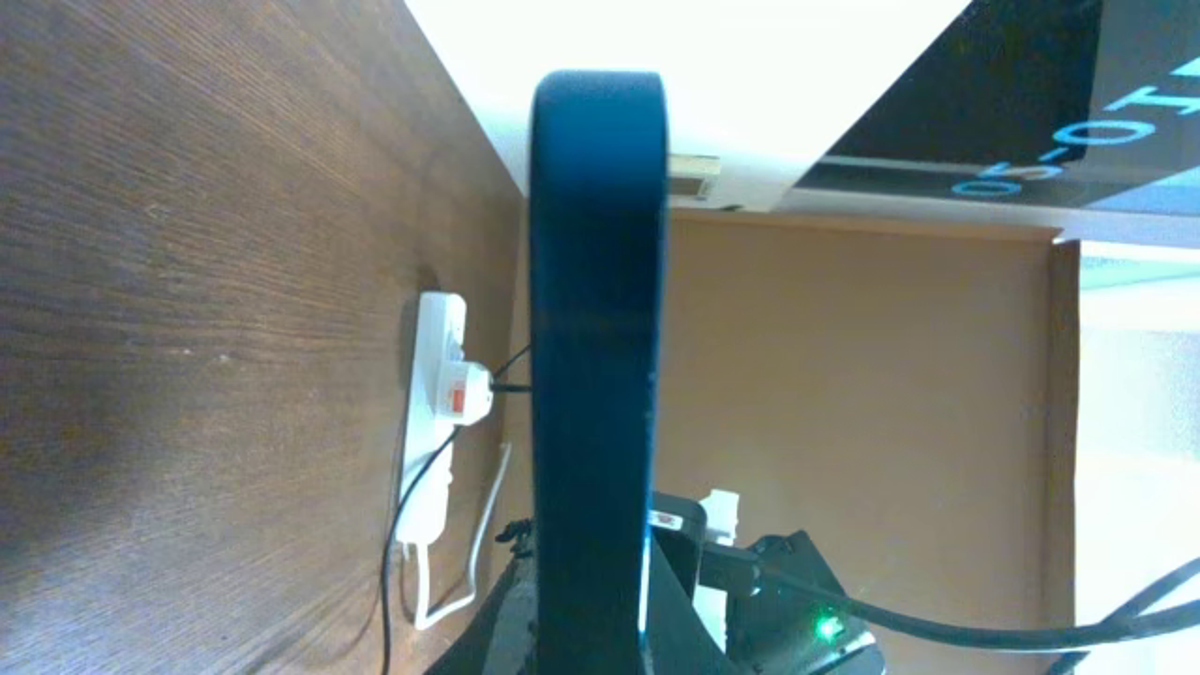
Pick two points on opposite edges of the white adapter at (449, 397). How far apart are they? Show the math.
Physical span ≈ 20.7 cm
Endpoints: (435, 538), (460, 296)
Span in pixels = √((460 − 435)² + (538 − 296)²) = 243 px
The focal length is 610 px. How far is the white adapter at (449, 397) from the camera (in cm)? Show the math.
Depth = focal length × physical span ÷ span in pixels = 610 × 20.7 ÷ 243 = 52.0 cm
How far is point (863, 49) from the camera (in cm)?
44.1
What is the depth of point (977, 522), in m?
0.87
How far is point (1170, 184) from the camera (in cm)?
80.8
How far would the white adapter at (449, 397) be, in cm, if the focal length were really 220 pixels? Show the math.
Depth = focal length × physical span ÷ span in pixels = 220 × 20.7 ÷ 243 = 18.7 cm
